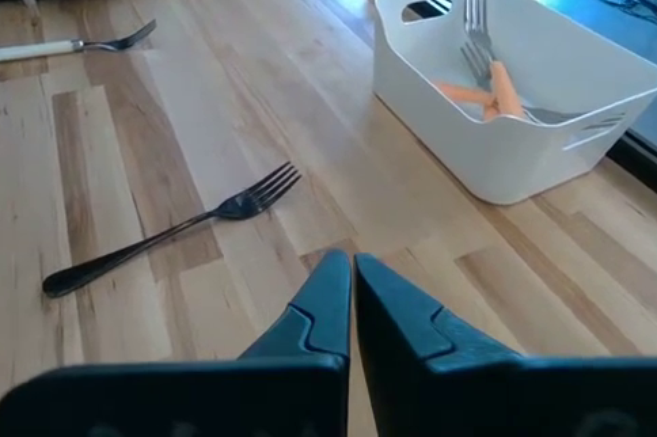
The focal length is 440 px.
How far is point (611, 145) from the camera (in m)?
0.328
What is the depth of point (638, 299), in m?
0.273
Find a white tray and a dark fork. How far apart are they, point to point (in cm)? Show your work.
White tray: pixel (515, 152), depth ≈ 28.1 cm
Dark fork: pixel (170, 231), depth ≈ 29.2 cm
Offset across the image ≈ 22.9 cm
Depth offset = 29.2 − 28.1 = 1.1 cm
Total distance = √(offset across the image² + depth offset²) = √(22.9² + 1.1²) = 22.9 cm
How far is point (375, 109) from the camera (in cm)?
39.7
